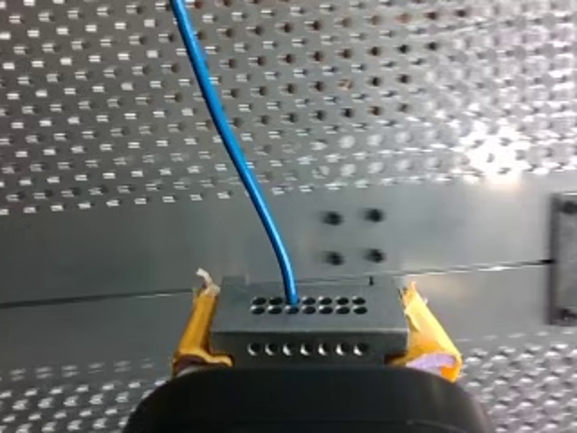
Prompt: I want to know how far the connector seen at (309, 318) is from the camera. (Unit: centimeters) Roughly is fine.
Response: Roughly 11 centimeters from the viewpoint.

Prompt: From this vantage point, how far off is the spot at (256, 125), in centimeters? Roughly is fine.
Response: Somewhere near 39 centimeters.

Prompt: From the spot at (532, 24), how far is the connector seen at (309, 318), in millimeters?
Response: Looks like 344 millimeters.

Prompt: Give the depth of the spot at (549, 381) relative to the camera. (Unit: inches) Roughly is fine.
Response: Depth: 16 inches.

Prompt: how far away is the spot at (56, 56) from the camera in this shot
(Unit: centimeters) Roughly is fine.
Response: About 38 centimeters from the camera.

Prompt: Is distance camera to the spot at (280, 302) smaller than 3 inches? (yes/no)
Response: No.

